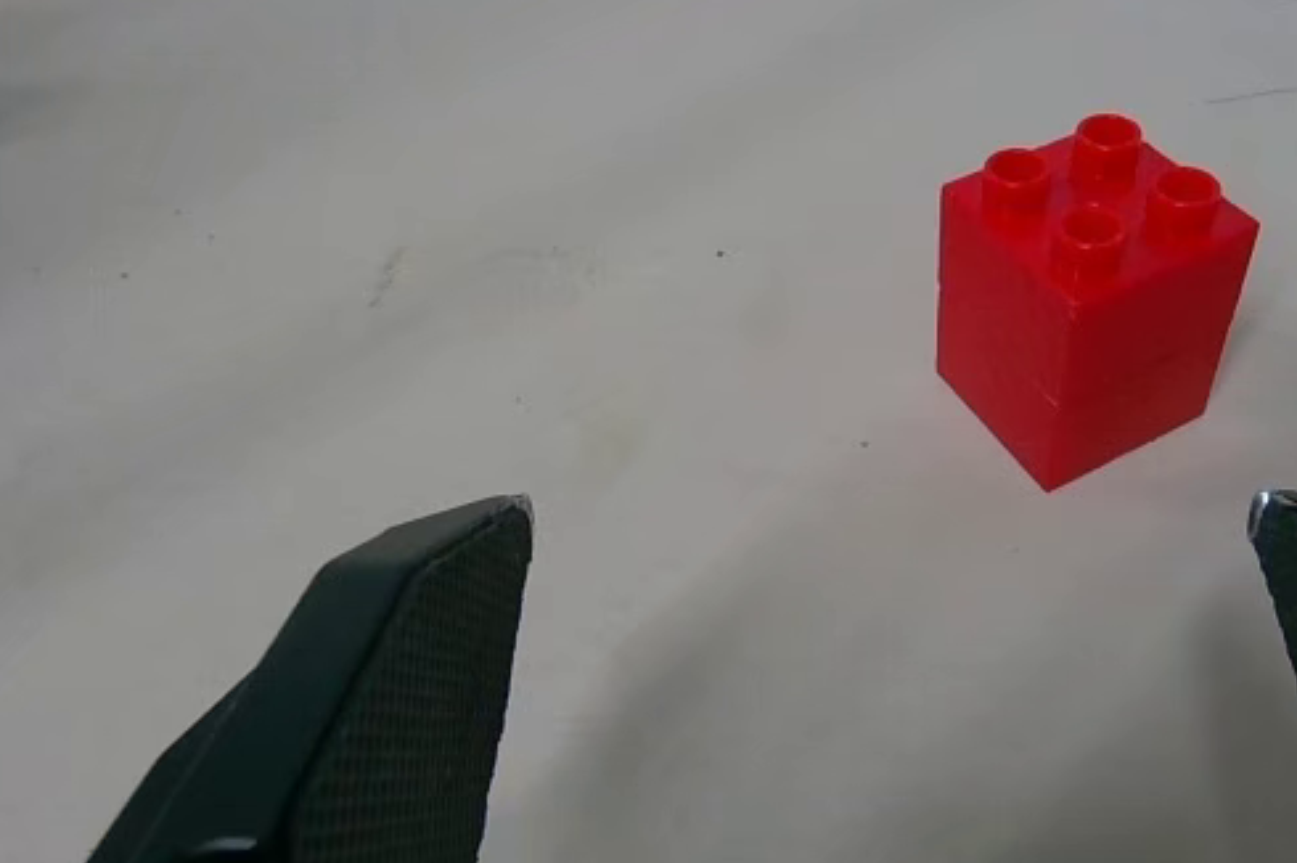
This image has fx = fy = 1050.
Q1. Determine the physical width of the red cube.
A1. Close to 4.8 centimetres.

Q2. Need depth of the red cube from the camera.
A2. Somewhere near 13.0 centimetres.

